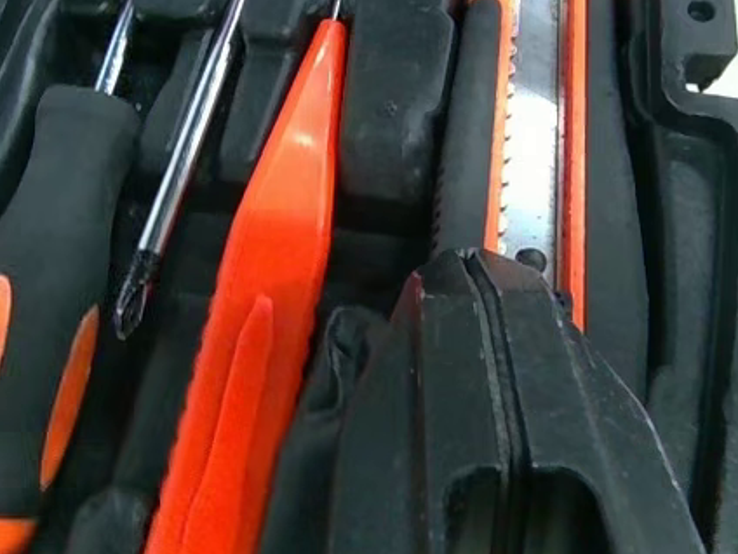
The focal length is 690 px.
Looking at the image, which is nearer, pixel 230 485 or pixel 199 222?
pixel 230 485

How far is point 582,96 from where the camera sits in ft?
0.388

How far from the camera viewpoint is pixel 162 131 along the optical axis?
0.130m

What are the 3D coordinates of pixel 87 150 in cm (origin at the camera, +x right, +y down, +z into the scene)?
(-5.1, -2.3, 12.6)

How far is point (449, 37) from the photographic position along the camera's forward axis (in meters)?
0.125

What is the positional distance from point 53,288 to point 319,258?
4.5 cm

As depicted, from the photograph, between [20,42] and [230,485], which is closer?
[230,485]

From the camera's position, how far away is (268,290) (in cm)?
11.1

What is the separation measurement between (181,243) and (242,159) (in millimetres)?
19

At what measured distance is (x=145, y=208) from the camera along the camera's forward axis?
129 mm

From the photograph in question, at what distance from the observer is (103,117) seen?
0.128 meters

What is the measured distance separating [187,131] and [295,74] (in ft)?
0.075

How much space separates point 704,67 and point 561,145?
0.030 meters

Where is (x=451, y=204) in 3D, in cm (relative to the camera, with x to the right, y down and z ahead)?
(1.4, -1.2, 11.2)

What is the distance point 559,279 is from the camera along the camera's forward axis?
10.9 cm

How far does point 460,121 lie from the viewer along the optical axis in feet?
0.386
